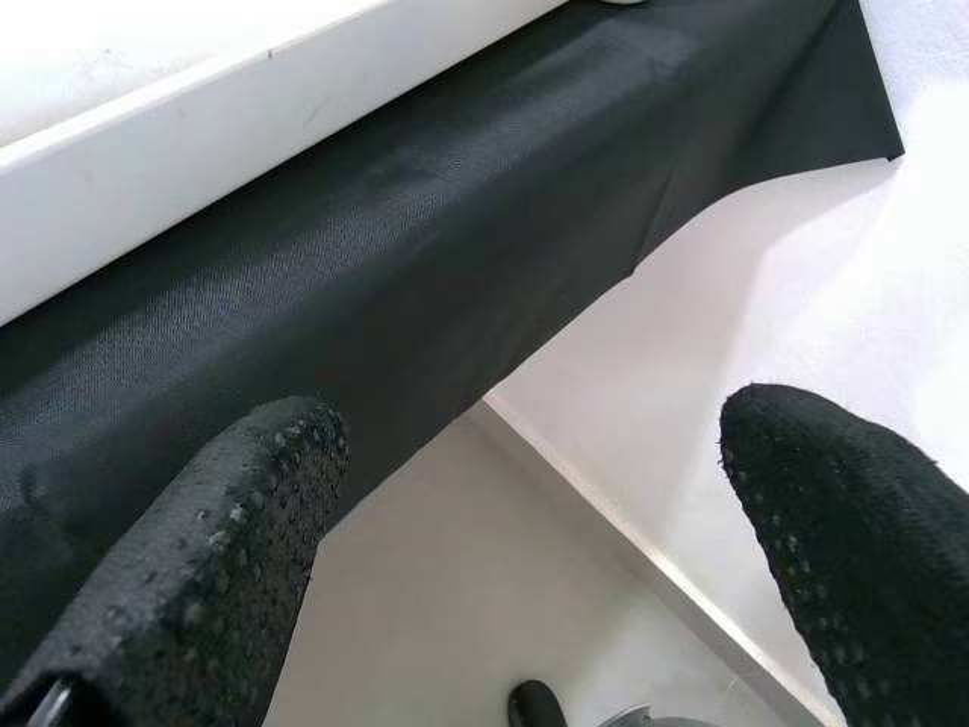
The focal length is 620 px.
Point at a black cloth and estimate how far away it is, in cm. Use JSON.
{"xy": [385, 273], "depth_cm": 17.6}
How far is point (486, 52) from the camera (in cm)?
22.7
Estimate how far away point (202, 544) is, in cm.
6.0
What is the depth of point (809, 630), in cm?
7.7
